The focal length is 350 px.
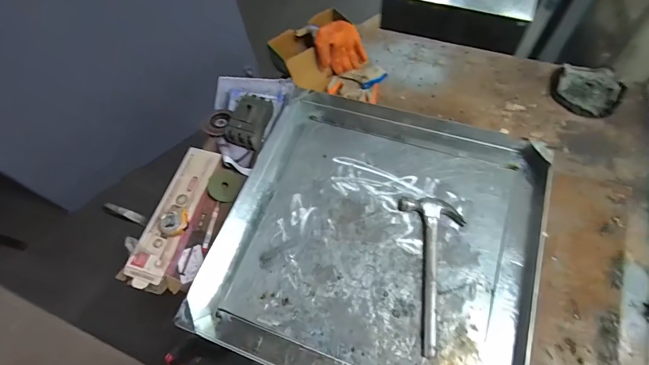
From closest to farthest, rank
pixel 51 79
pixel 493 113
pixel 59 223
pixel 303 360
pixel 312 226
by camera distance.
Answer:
pixel 303 360
pixel 312 226
pixel 493 113
pixel 51 79
pixel 59 223

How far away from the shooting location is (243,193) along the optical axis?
0.814 meters

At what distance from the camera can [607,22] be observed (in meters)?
1.606

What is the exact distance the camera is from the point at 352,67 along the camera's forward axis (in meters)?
1.023

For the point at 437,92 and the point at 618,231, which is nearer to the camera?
the point at 618,231

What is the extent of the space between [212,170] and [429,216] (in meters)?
0.513

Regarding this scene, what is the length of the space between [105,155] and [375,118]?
160.2cm

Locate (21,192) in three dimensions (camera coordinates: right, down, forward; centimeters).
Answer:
(-139.3, 4.6, 162.6)

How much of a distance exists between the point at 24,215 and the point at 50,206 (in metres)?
0.108

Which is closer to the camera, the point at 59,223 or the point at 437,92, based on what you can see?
the point at 437,92

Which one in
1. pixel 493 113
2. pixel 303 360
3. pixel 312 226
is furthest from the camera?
pixel 493 113

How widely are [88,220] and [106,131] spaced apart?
48.7cm

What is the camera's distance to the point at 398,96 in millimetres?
977

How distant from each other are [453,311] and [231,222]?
0.490 meters

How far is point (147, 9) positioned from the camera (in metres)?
1.858

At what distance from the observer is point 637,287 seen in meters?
0.678

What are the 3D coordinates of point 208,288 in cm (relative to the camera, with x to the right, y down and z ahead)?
(-24.6, 22.6, 75.3)

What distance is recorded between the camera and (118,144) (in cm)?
189.5

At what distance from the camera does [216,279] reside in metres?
0.778

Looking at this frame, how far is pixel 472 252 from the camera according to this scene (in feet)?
2.389

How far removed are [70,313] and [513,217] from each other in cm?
212.4

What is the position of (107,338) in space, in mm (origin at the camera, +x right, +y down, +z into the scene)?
(-1164, 839, 1899)

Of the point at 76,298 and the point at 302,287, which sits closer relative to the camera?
the point at 302,287
